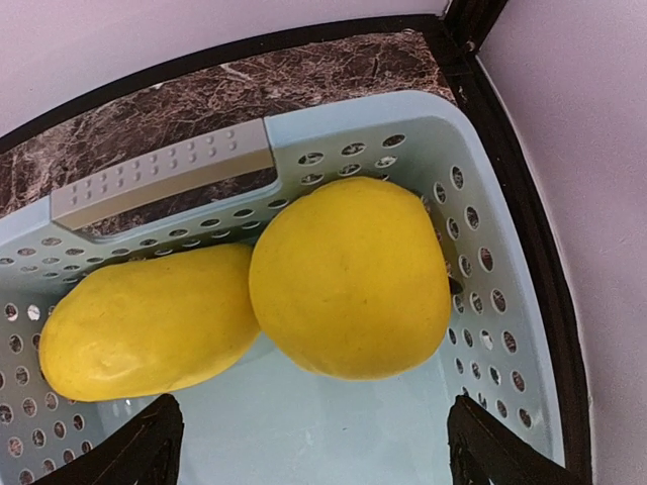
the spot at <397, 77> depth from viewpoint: 20 centimetres
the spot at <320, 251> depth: 10 centimetres
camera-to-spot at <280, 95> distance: 20 centimetres
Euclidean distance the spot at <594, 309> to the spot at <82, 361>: 31 centimetres
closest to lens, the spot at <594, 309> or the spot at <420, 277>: the spot at <420, 277>
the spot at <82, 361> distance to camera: 11 centimetres
